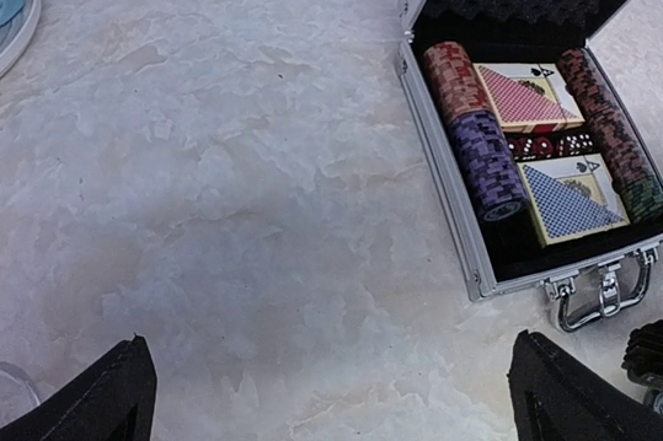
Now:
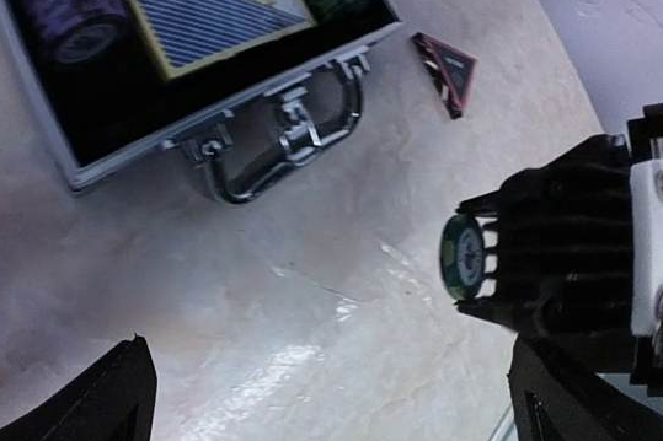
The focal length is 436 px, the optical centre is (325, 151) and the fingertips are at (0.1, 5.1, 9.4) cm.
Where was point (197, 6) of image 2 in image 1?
[564, 201]
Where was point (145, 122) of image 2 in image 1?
[533, 266]
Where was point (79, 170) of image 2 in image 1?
[495, 283]
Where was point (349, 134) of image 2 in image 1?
[638, 303]
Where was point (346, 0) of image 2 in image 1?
[650, 208]
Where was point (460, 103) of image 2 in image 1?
out of view
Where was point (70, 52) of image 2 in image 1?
[492, 214]
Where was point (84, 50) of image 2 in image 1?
[498, 215]
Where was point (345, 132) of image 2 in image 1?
[635, 300]
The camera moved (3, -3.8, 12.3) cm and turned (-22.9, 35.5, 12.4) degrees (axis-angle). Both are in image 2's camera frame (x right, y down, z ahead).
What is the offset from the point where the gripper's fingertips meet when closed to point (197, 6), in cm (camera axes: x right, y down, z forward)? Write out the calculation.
Same point in image 1: (564, 201)
Lens distortion: too large to triangulate
Estimated depth ~ 18.6 cm
Right of the camera ~ -5.8 cm
Down from the camera ~ -6.7 cm
From the fingertips = (right, down, depth) - fingertips = (-5.8, -6.7, 18.6) - (0.1, 5.1, 9.4) = (-5.9, -11.8, 9.2) cm
Would closing now pinch that exact spot? no
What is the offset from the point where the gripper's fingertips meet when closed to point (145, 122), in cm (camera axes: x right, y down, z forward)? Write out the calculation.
Same point in image 1: (533, 266)
Lens distortion: too large to triangulate
Estimated depth ~ 15.3 cm
Right of the camera ~ -6.7 cm
Down from the camera ~ -1.1 cm
From the fingertips = (right, down, depth) - fingertips = (-6.7, -1.1, 15.3) - (0.1, 5.1, 9.4) = (-6.8, -6.2, 5.9) cm
Would closing now pinch that exact spot? no
